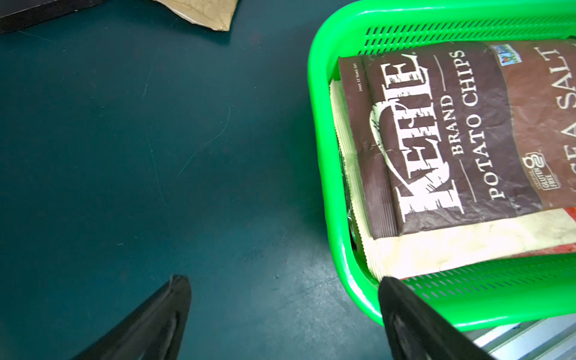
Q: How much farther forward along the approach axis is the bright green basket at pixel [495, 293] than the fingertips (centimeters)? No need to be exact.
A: 4 cm
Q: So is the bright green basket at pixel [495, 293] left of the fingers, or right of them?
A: right
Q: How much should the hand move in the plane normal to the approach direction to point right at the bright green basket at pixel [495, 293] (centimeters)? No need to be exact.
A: 17 cm to the right / 6 cm down
